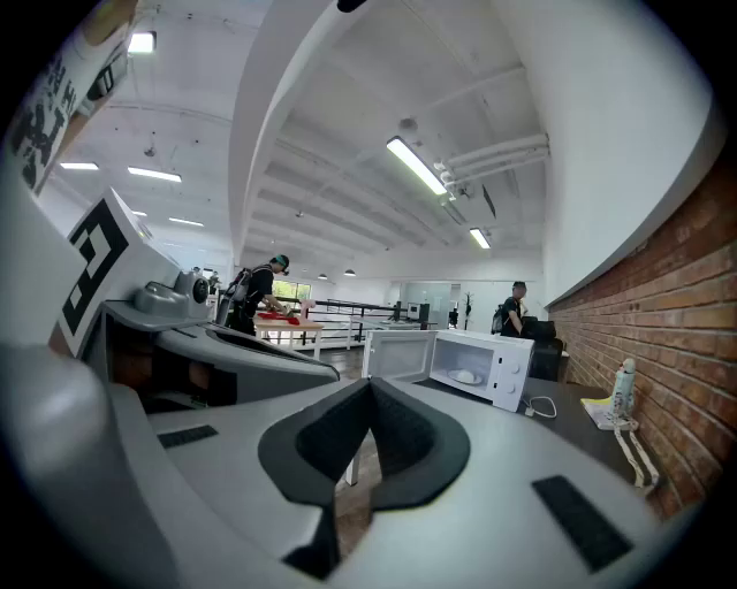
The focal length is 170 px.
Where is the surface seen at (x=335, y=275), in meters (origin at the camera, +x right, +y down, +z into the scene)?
(-1.188, -0.579, 5.716)

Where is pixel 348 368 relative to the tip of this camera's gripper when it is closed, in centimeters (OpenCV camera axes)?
(-38.2, 124.0, 269.7)

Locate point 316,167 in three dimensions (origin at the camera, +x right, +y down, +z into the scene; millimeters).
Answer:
(-1041, -2374, 2788)

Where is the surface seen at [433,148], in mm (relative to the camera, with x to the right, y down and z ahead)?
(827, -1915, 1849)

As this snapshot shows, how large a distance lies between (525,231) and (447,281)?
8.475 feet

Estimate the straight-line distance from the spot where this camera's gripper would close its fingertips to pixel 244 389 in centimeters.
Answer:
6.7

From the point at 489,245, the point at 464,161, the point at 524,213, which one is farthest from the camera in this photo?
the point at 489,245

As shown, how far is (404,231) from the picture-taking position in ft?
16.654

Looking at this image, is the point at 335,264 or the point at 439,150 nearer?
the point at 439,150

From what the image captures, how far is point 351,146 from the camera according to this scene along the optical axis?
2222 millimetres

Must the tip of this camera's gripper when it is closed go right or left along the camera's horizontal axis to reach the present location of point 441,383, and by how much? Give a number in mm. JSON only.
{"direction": "right", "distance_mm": 352}

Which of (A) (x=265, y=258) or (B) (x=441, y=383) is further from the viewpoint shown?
(A) (x=265, y=258)

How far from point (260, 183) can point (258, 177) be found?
0.420 meters

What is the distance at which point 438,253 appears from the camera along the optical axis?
554.1cm

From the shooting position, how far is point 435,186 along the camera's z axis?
2.201 metres

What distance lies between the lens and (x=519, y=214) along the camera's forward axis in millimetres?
2652

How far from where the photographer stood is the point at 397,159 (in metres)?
2.394

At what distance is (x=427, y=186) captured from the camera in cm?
297.6

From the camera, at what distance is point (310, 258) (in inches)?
229.84

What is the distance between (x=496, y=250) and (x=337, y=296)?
496.9 cm

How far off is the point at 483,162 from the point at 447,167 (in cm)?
42.5

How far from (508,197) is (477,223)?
2.608 feet

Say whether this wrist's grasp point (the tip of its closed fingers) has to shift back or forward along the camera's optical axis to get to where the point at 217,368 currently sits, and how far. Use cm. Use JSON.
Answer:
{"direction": "back", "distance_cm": 5.0}

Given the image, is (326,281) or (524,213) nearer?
(524,213)

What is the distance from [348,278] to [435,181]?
4.123 m

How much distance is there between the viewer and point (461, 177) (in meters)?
1.853

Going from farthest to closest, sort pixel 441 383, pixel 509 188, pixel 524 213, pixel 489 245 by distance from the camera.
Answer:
pixel 489 245, pixel 524 213, pixel 509 188, pixel 441 383
